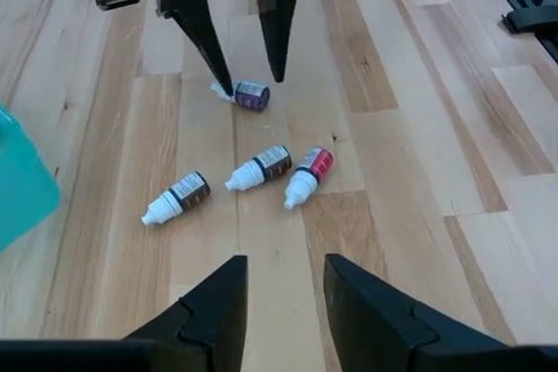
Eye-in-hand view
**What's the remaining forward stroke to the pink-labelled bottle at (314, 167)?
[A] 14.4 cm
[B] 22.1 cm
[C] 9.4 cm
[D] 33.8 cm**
A

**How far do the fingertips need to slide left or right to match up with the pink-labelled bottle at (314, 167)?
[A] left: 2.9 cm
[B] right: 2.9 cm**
B

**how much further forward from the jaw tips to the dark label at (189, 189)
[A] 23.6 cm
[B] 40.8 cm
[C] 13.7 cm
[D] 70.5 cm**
C

